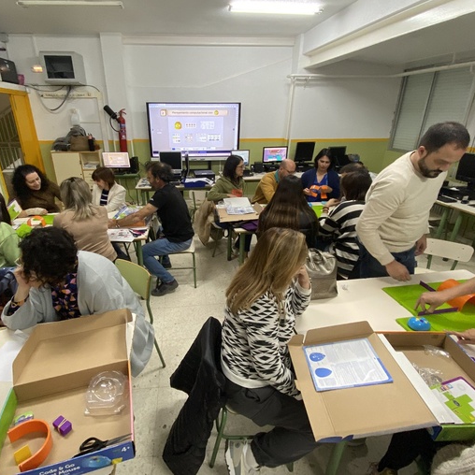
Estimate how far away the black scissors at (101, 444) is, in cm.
88.9
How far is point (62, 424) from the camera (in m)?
0.97
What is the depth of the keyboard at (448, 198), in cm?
374.2
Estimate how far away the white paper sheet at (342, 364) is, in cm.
111.3
